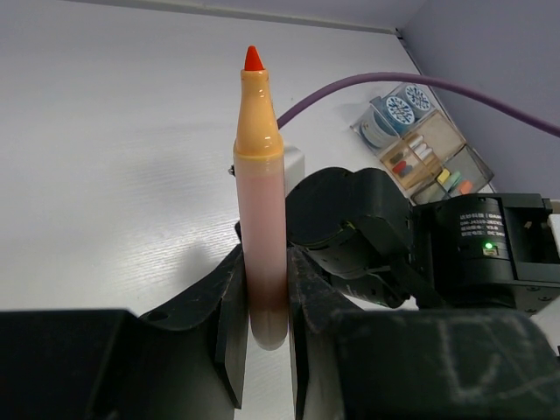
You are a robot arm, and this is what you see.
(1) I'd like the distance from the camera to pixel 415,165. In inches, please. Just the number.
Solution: 23.6
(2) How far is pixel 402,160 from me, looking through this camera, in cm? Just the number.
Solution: 60.8
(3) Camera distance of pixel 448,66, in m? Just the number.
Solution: 0.815
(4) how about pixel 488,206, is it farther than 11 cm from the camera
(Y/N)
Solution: Y
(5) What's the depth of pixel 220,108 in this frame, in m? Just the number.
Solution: 0.504
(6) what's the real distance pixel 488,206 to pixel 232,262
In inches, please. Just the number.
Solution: 7.2
